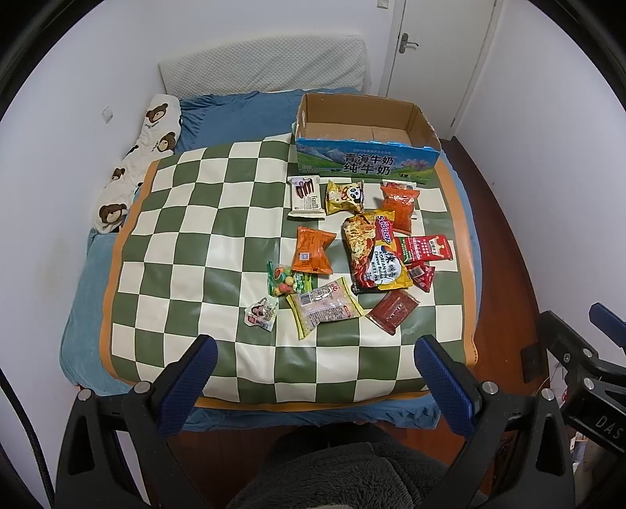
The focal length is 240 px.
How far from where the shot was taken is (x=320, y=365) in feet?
1.32

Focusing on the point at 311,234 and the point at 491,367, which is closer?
the point at 311,234

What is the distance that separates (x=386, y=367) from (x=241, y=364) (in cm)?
26.9

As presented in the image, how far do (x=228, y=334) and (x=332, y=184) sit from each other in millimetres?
379

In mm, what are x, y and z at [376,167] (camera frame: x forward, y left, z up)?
(492, -150, 217)

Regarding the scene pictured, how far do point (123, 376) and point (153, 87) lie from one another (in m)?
1.81

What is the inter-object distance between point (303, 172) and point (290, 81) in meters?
1.42

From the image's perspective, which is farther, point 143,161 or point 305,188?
point 143,161

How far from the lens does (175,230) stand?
477 mm

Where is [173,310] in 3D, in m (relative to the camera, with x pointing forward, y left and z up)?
(0.424, 0.278, -0.094)

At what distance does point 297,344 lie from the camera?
41.2 centimetres

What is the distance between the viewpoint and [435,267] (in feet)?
1.44

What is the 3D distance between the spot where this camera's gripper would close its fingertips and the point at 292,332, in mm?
305

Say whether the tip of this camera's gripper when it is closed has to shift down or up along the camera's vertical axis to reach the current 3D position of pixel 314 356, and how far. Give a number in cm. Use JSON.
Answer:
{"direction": "down", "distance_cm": 12.9}

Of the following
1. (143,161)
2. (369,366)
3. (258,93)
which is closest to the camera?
(369,366)

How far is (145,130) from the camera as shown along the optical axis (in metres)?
1.03

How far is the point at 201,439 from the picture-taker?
83.8cm

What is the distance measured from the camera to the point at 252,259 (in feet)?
1.55

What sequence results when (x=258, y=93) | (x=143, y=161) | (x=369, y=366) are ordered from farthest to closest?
(x=258, y=93) → (x=143, y=161) → (x=369, y=366)

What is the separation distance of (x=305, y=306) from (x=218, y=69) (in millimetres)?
1789

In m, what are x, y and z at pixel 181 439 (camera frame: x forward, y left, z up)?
(0.824, 0.641, -0.873)

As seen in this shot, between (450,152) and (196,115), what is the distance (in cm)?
217.5

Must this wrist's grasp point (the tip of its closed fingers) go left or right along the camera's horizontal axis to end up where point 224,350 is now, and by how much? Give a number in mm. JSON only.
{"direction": "left", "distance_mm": 160}

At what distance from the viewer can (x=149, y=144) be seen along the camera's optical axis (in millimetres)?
1020

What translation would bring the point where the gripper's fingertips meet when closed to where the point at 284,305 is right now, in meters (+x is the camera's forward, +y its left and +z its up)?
(0.314, 0.048, -0.042)

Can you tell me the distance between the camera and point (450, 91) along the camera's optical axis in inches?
57.31
